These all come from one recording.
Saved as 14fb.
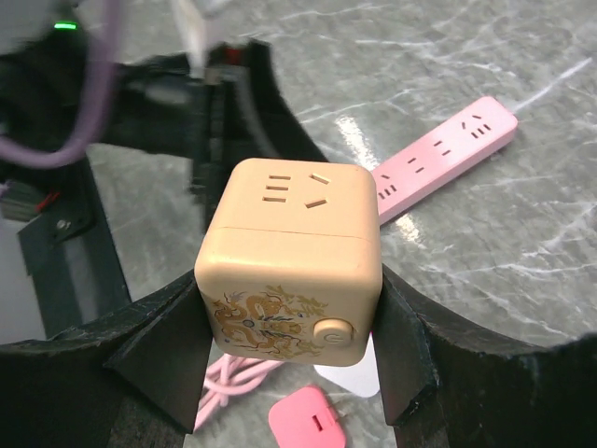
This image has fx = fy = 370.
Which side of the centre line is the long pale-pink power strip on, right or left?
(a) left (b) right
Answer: (b)
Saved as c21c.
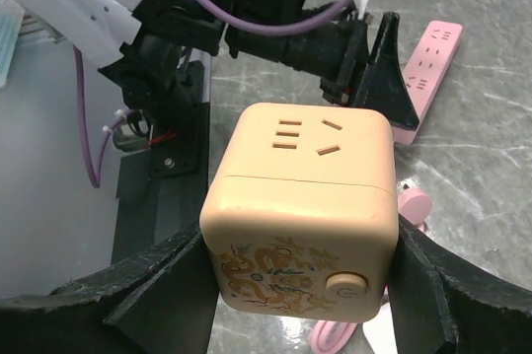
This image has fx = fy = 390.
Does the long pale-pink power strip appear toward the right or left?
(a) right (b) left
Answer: (a)
